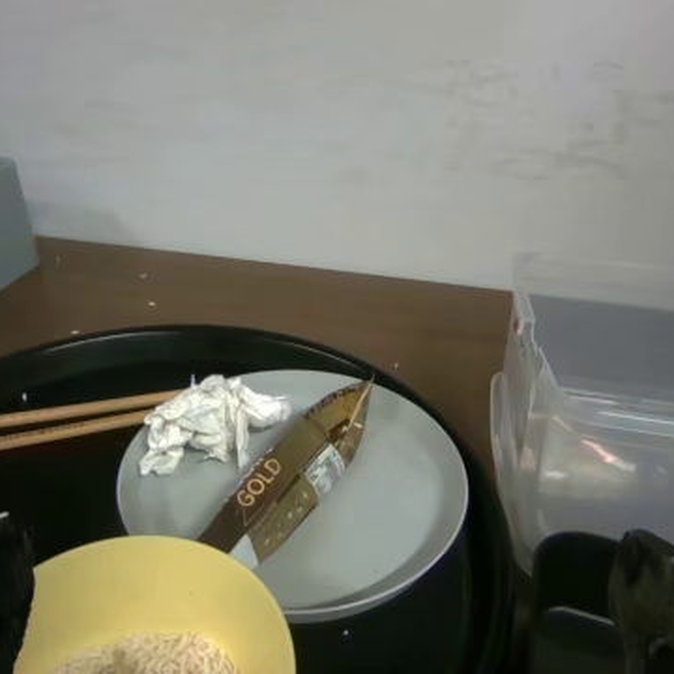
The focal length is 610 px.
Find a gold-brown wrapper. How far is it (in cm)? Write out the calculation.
Location: (294, 476)
Endpoints: (272, 449), (322, 491)
Size in the image = √((322 − 272)² + (491 − 449)²) = 65 px
Actual size ≈ 3.6 cm
Distance from the camera = focal length × actual size ÷ size in the image = 610 × 3.6 ÷ 65 = 33.8 cm
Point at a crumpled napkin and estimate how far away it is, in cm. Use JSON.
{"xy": [214, 422], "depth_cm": 38.0}
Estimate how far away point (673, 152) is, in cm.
53.5
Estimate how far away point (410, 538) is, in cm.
31.3
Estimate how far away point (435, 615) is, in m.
0.275
